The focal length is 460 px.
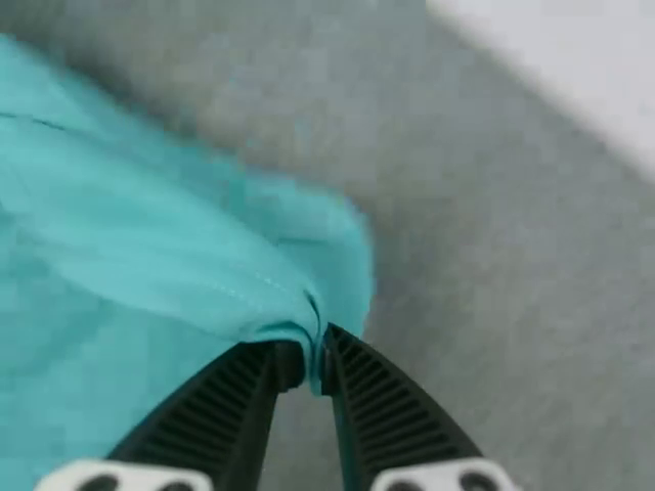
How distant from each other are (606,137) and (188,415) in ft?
1.355

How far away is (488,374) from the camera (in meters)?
0.321

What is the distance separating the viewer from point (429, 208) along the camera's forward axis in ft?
1.028

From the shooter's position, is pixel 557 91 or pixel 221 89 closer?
pixel 221 89

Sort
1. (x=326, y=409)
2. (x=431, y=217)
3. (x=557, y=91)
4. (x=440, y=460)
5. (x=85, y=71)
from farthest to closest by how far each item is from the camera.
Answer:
(x=557, y=91) > (x=431, y=217) > (x=326, y=409) > (x=85, y=71) > (x=440, y=460)

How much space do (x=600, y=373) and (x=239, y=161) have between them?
31.6cm

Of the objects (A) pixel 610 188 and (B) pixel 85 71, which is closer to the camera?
(B) pixel 85 71

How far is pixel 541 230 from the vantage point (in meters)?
0.351

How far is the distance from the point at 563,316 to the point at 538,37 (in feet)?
0.694

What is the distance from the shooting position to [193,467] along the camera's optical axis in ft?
0.259

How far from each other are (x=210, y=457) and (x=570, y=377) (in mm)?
339

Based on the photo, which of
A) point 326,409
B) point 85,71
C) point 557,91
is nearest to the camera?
point 85,71

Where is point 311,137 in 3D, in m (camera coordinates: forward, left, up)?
(0.284, 0.016, 0.067)

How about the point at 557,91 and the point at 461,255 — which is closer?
the point at 461,255

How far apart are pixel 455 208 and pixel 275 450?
0.636 feet

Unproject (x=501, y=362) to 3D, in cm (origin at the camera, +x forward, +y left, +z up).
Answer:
(32.6, -11.6, -8.2)

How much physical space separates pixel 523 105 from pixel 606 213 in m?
0.115

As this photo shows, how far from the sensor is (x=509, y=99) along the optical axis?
35.1cm

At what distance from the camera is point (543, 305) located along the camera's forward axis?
1.135ft

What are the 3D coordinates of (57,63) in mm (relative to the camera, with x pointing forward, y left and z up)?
(233, 141, 92)

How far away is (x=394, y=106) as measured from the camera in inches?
12.19

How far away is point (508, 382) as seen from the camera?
1.073 feet

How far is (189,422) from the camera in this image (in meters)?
0.089
